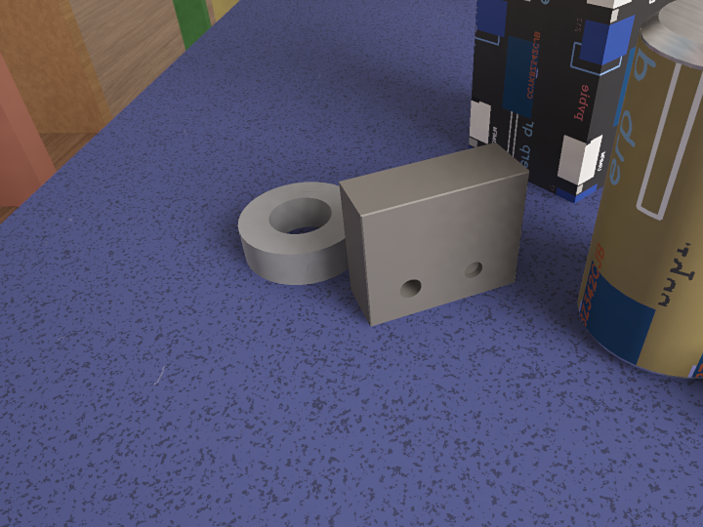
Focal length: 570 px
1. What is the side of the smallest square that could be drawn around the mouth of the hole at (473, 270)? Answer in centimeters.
0.9
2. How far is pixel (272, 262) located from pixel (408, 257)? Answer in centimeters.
7.1
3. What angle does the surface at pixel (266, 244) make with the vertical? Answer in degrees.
90
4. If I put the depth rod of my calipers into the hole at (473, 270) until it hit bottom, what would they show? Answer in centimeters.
0.3
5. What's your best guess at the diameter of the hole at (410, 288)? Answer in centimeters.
1.0
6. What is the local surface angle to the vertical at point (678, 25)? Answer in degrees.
90
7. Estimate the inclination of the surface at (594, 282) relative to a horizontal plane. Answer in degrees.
90
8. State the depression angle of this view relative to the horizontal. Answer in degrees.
39
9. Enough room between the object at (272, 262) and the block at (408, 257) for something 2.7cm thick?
No.
